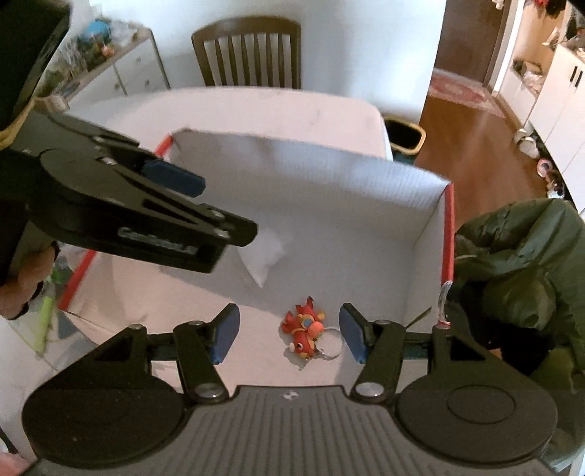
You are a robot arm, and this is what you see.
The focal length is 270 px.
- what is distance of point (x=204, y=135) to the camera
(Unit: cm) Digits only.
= 26.4
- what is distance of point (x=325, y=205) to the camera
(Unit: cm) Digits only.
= 30.3
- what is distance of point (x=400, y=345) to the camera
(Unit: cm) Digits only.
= 7.8
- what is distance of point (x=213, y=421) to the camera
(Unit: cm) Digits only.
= 4.6
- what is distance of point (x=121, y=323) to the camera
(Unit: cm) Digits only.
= 24.9
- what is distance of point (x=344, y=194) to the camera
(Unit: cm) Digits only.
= 28.1
